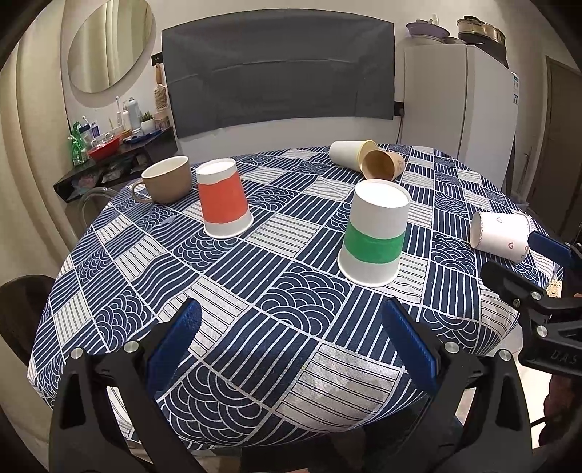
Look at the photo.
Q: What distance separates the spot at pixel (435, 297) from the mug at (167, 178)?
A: Estimated: 432 millimeters.
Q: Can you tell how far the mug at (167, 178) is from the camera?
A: Around 345 millimeters.
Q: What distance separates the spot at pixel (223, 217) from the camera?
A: Close to 280 millimeters.
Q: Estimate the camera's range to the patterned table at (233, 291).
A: I'd say 223 millimeters.
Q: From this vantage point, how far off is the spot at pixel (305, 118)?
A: It's about 1007 millimeters away.
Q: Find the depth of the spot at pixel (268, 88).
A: Close to 887 millimeters.
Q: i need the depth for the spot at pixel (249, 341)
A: Somewhere near 178 millimeters.
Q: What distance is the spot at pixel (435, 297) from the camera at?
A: The depth is 198 millimeters.
